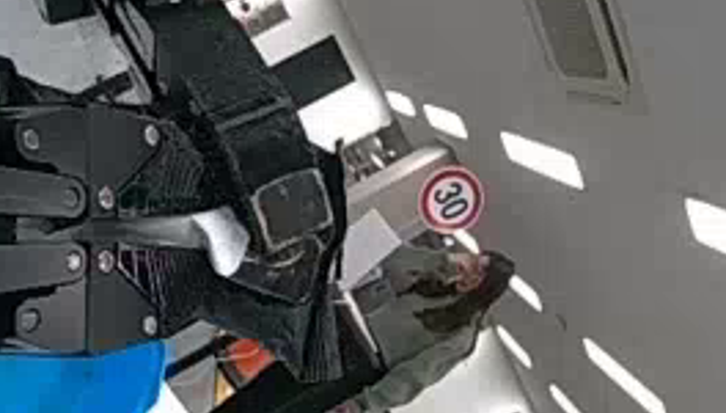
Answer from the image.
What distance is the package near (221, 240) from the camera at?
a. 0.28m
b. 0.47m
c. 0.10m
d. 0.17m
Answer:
d
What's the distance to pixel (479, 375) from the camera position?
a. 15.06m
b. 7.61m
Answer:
b
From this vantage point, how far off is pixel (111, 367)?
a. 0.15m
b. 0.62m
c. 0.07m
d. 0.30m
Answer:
b
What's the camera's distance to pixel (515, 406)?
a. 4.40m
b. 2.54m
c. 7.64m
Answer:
c
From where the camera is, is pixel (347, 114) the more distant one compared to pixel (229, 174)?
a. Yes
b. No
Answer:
a
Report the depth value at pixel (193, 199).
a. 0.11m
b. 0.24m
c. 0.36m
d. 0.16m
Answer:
d
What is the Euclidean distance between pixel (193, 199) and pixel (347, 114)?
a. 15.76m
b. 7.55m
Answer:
b
